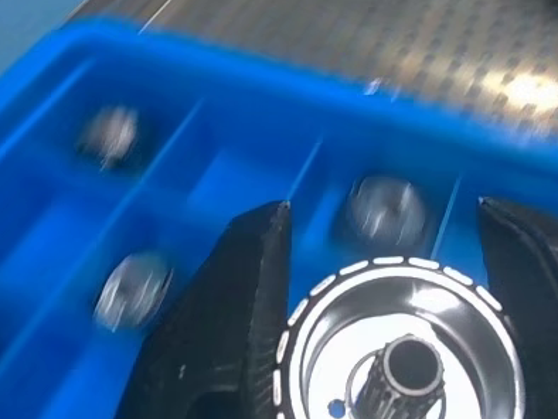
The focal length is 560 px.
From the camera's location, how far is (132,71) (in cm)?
23.8

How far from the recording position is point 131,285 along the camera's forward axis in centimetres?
20.6

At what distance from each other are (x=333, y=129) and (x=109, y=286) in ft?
0.330

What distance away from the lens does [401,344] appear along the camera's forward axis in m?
0.079

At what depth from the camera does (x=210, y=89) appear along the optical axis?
227mm

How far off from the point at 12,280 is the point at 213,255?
0.166 metres

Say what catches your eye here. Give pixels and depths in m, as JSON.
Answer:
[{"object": "sixth roller", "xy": [404, 378], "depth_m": 0.077}]

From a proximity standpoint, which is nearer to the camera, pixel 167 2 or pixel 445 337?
pixel 445 337

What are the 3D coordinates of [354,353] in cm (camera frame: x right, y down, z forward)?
(1.2, 2.2, 8.8)

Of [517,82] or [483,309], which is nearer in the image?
[483,309]

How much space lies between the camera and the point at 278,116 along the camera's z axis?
0.222m

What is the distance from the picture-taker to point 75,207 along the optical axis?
0.786ft

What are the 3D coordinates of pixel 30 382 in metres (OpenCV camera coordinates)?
(-0.083, 0.058, 0.198)

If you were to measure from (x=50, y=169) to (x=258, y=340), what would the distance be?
0.631 ft

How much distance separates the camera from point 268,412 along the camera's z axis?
0.074 metres

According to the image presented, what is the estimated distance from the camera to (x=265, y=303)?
0.080m

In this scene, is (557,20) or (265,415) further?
(557,20)

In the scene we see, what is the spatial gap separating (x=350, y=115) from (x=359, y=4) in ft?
0.565
